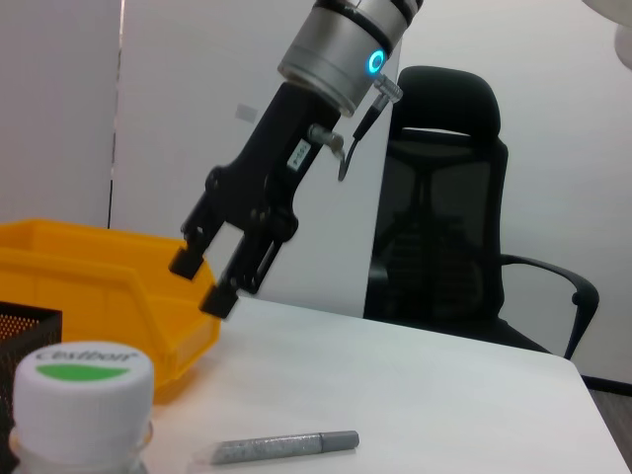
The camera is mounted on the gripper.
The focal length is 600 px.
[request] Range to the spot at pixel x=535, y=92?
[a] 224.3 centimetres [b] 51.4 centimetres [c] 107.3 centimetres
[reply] [a] 224.3 centimetres
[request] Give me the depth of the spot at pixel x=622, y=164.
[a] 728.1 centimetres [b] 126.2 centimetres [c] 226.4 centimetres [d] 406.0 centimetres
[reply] [c] 226.4 centimetres
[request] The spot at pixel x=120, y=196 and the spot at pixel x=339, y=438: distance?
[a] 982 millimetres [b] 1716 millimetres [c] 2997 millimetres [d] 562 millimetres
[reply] [d] 562 millimetres
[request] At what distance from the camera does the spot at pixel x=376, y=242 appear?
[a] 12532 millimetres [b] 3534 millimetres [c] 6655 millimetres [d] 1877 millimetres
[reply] [d] 1877 millimetres
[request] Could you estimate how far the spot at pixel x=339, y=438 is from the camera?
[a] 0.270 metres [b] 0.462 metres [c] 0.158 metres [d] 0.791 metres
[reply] [b] 0.462 metres
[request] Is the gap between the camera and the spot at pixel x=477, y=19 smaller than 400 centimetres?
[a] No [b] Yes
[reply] [b] Yes
